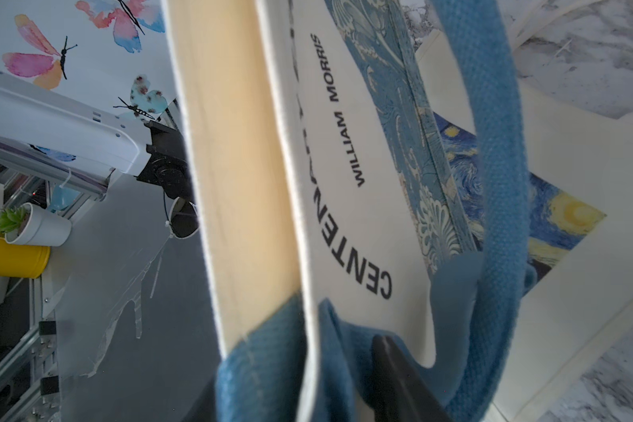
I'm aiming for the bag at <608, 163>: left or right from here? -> right
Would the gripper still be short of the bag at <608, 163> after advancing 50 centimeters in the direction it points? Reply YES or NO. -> NO
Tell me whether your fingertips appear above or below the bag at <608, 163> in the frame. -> below
